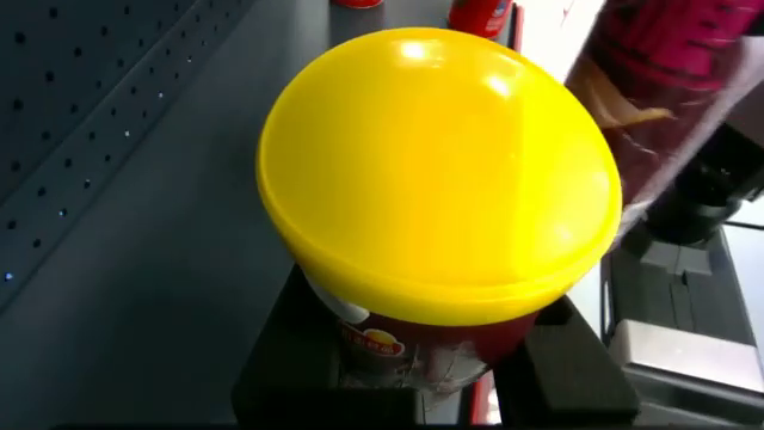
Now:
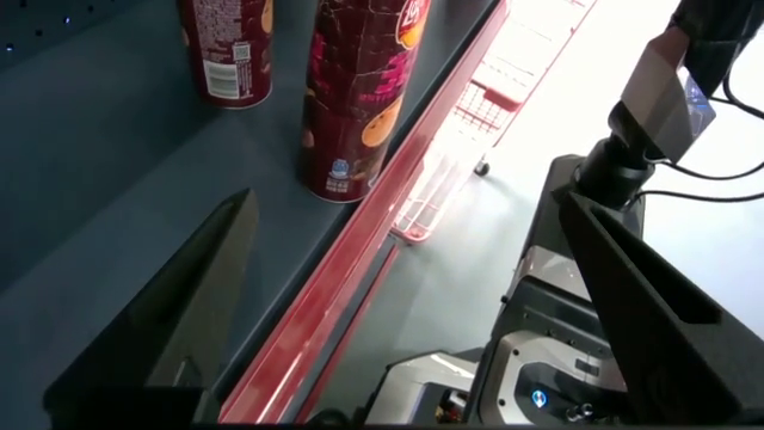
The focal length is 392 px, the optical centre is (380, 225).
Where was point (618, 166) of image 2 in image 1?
[701, 206]
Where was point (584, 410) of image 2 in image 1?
out of view
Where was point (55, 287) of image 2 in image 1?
out of view
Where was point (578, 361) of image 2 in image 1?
out of view
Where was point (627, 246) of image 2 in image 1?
on the gripper
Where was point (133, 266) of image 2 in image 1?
out of view
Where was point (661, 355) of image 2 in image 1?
on the gripper
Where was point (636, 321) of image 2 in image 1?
on the gripper
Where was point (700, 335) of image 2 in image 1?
on the gripper
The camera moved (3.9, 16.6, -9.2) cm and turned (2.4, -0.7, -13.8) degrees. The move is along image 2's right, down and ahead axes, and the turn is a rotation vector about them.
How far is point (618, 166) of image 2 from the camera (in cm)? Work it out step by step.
In image 1: (701, 206)
Lens distortion: small
Corrected for the turn = (701, 206) rotated by (-2.4, 0.7, 13.8) degrees = (703, 301)
Shift in y = 301 - 166 = 135 px
Pixels from centre = 301 - 225 = 76 px
Depth = (focal length * move down - pixels from centre * move ahead) / shift = (392 * 16.6 - 76 * (-9.2)) / 135 = (6507.2 - (-699.2)) / 135 = 7206.4 / 135 = 53.4 cm
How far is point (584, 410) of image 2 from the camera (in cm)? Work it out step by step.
In image 1: out of view, so can't triangulate
Depth by eye ≈ 42.0 cm
